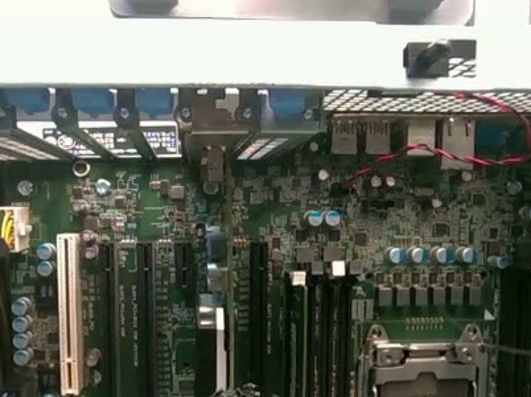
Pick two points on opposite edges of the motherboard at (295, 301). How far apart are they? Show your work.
Real size ≈ 27.3 cm
Edges: (12, 292), (499, 308)
Size in the image = sqrt((499 - 12)^2 + (308 - 292)^2) = 487 px
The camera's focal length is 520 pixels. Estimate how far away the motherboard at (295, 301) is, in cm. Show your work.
Depth = focal length * real size / size in the image = 520 * 27.3 / 487 = 29.1 cm
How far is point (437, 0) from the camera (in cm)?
28.3
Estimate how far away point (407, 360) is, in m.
0.291
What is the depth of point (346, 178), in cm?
28.5
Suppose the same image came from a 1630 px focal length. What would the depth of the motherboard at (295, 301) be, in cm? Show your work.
Depth = focal length * real size / size in the image = 1630 * 27.3 / 487 = 91.4 cm
